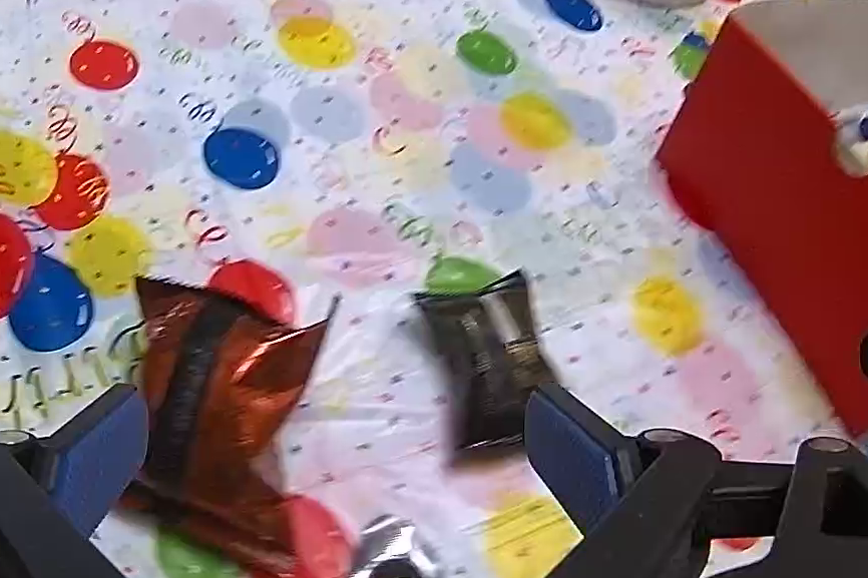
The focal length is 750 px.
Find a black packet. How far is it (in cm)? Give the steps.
Location: (485, 362)
Edge pixels: (471, 290), (513, 447)
Size in the image = √((513 − 471)² + (447 − 290)²) = 163 px
Actual size ≈ 6.7 cm
Depth = focal length × actual size / size in the image = 750 × 6.7 / 163 = 30.8 cm
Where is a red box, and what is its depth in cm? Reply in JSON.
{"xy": [797, 231], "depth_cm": 32.8}
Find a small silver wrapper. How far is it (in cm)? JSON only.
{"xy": [395, 560], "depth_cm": 26.1}
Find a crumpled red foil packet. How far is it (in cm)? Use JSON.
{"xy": [226, 401], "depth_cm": 24.4}
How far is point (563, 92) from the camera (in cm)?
44.8
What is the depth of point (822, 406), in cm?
31.7
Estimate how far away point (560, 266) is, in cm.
35.9
